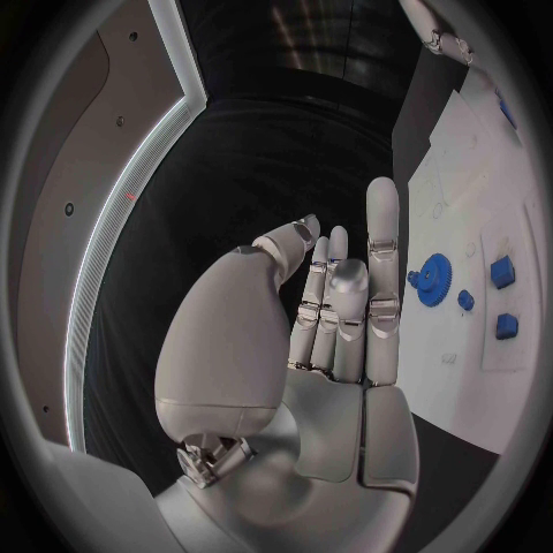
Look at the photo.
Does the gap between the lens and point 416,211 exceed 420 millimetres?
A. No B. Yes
A
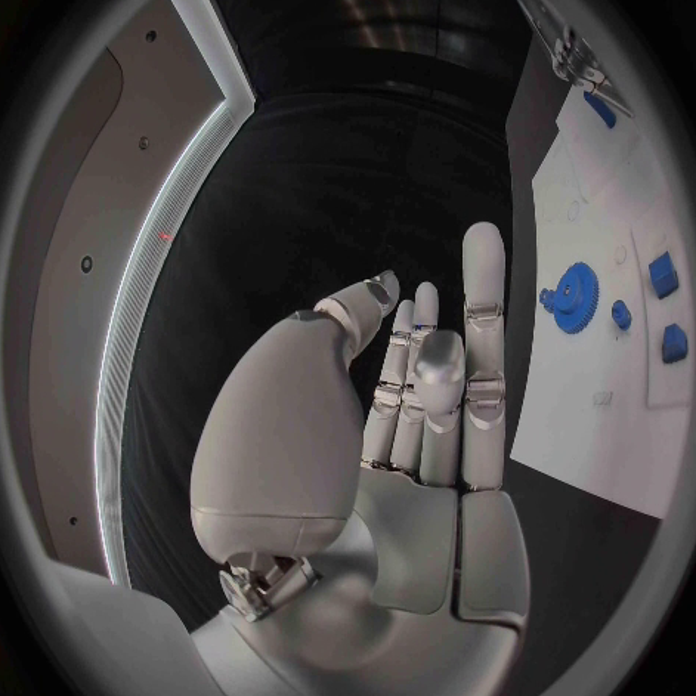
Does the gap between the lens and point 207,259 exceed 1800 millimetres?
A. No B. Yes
A
